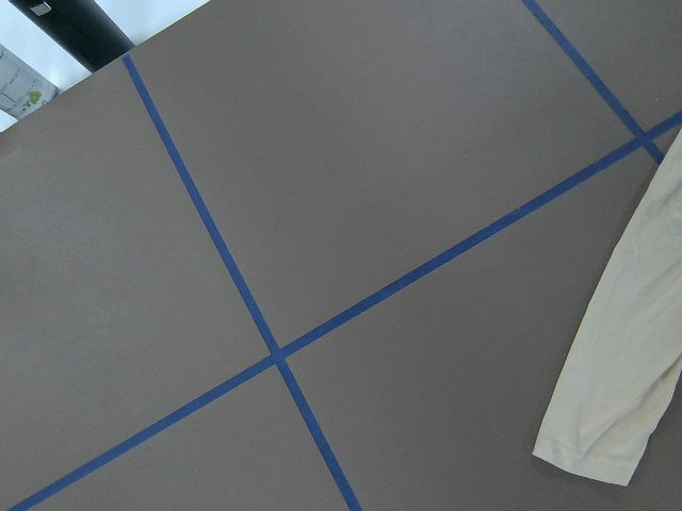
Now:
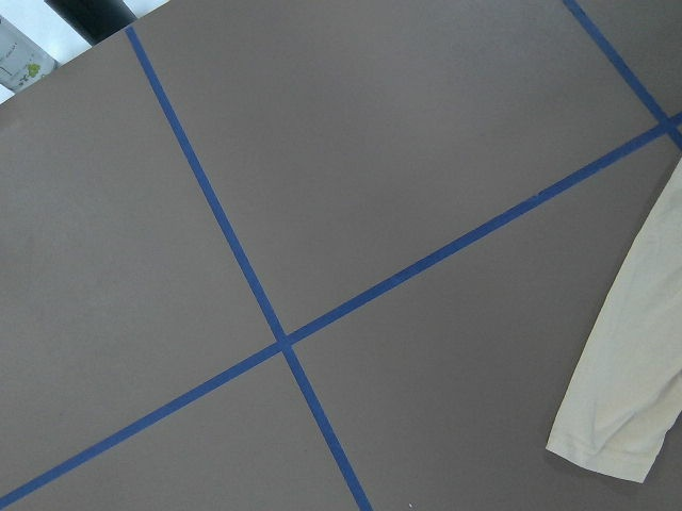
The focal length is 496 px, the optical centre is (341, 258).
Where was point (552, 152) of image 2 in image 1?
[533, 167]
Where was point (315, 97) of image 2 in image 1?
[305, 118]
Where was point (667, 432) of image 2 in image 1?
[650, 436]
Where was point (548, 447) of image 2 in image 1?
[534, 453]
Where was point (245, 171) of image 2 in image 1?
[239, 191]
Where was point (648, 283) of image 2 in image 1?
[628, 292]
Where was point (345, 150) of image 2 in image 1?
[334, 168]
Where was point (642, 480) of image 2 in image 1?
[625, 483]
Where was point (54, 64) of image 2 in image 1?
[55, 91]
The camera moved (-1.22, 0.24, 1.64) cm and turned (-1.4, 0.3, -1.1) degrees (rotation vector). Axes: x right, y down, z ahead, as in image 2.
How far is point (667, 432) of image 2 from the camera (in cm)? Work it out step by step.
Match in image 1: (650, 436)
Lens distortion: small
Corrected for the turn = (650, 436) rotated by (1.4, -0.3, 1.1) degrees = (640, 428)
Parallax in x = 640 − 667 = -27 px
Pixels from centre = 640 − 341 = 299 px
Depth = (focal length × move right − pixels from centre × move ahead) ÷ parallax = (496 × (-1.22) − 299 × 1.64) ÷ (-27) = (-605.12 − 490.36) ÷ (-27) = -1095.48 ÷ (-27) = 40.6 cm
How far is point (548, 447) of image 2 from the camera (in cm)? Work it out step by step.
Match in image 1: (534, 453)
Lens distortion: small
Corrected for the turn = (534, 453) rotated by (1.4, -0.3, 1.1) degrees = (526, 442)
Parallax in x = 526 − 548 = -22 px
Pixels from centre = 526 − 341 = 185 px
Depth = (focal length × move right − pixels from centre × move ahead) ÷ parallax = (496 × (-1.22) − 185 × 1.64) ÷ (-22) = (-605.12 − 303.4) ÷ (-22) = -908.52 ÷ (-22) = 41.3 cm
